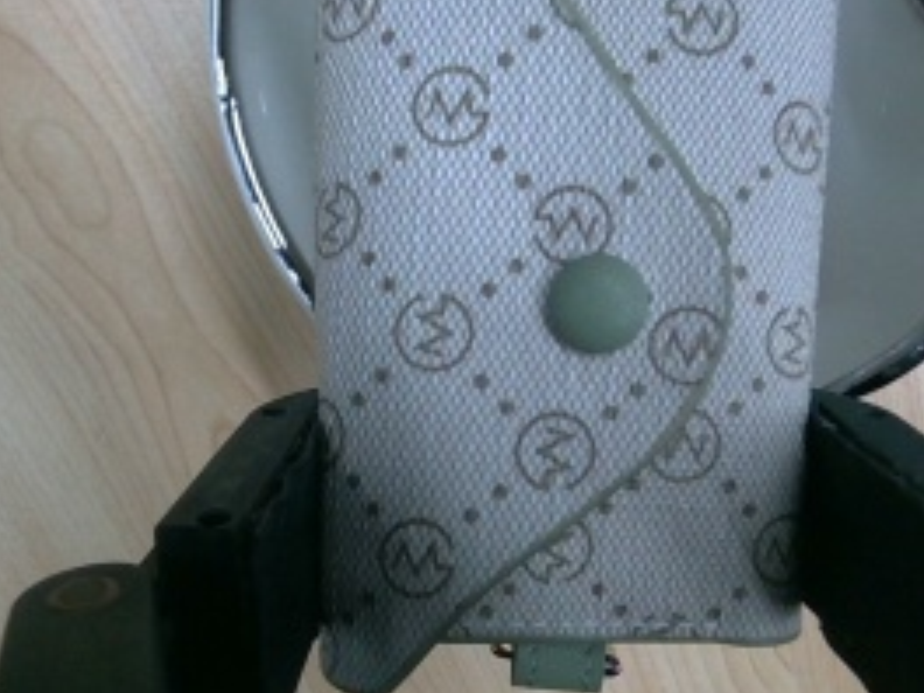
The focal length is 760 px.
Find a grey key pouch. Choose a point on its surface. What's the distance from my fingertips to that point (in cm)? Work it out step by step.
Where the fingertips would meet: at (556, 435), depth: about 11.2 cm
Grey key pouch: at (568, 302), depth: about 7.8 cm
Forward = object depth - fingertip depth = 7.8 - 11.2 = -3.4 cm
Right of the fingertips: about -0.1 cm
Down from the fingertips: about -1.6 cm
Total distance = sqrt(forward^2 + right^2 + down^2) = sqrt((-3.4)^2 + (-0.1)^2 + (-1.6)^2) = 3.8 cm
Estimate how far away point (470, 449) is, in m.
0.081
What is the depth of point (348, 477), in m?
0.083
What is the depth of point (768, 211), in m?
0.079
